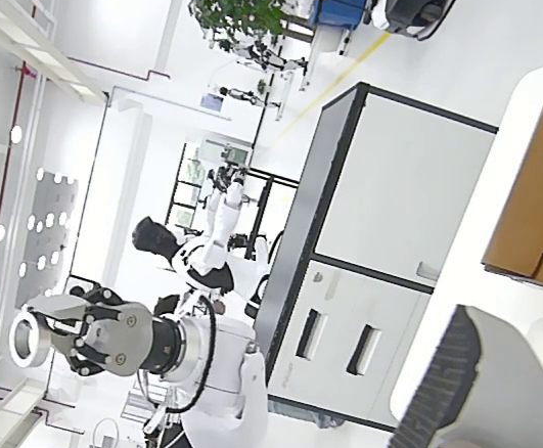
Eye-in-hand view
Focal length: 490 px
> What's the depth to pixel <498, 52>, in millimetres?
It's about 2653mm away.
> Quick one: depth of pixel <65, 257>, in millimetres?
The camera is 6318mm from pixel <65, 257>.
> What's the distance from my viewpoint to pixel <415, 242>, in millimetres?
It's 1168mm away.
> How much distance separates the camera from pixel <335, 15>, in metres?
I'd estimate 4.737m.
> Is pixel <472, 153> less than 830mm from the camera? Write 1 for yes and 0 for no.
0
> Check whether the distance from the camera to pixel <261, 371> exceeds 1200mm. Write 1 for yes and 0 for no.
0
